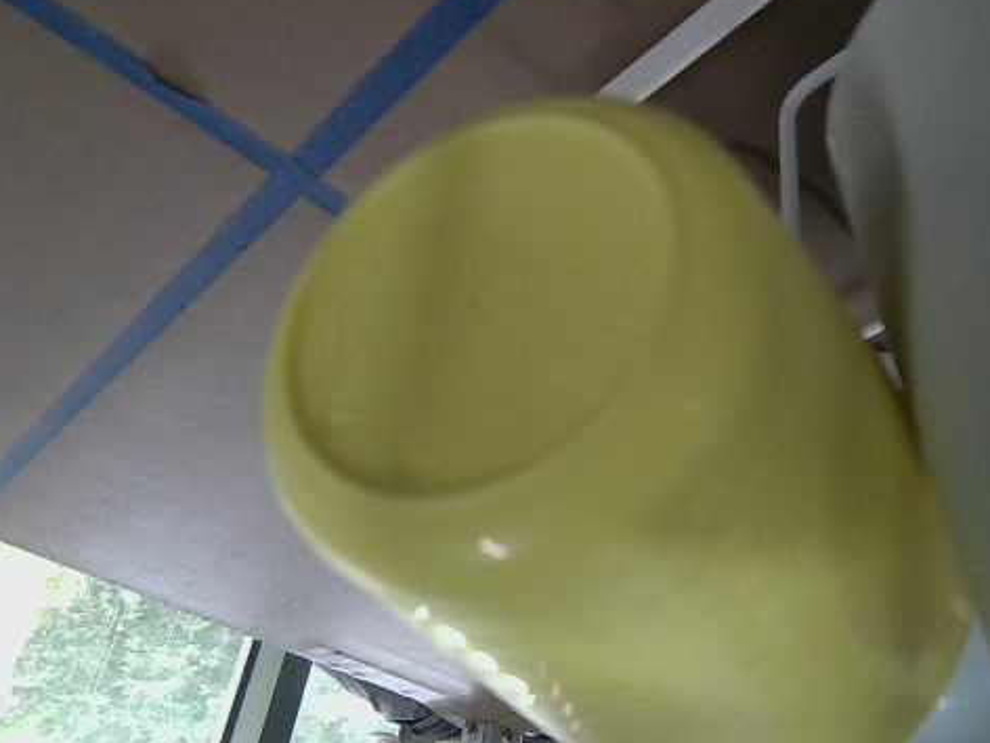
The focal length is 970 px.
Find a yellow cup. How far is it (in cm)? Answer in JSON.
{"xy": [582, 418], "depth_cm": 9.2}
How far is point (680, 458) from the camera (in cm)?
8.9
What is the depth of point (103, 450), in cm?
43.5
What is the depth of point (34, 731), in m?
1.824
